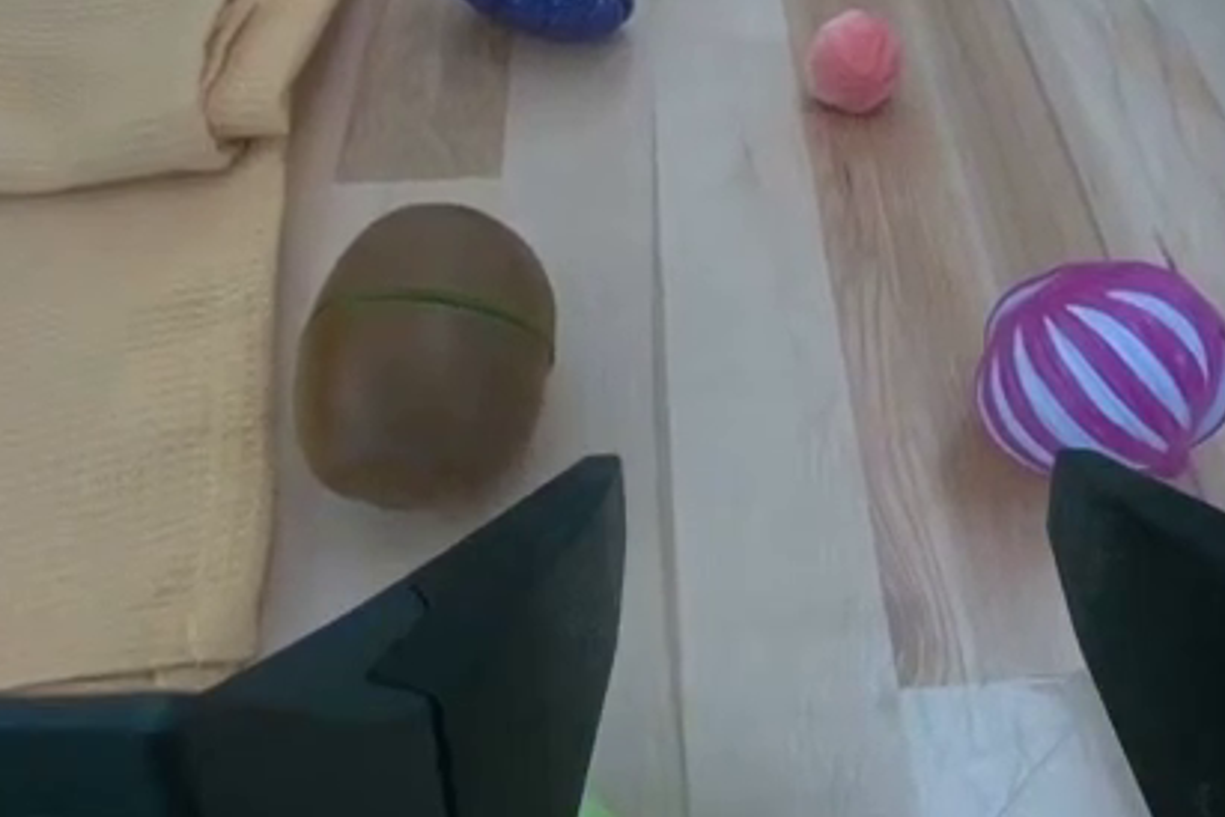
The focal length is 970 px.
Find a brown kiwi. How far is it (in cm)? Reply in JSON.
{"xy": [424, 347], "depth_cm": 18.7}
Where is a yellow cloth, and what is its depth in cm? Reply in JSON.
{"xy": [31, 272], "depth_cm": 23.6}
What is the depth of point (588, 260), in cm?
25.6
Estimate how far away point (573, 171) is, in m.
0.274
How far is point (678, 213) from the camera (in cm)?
26.7
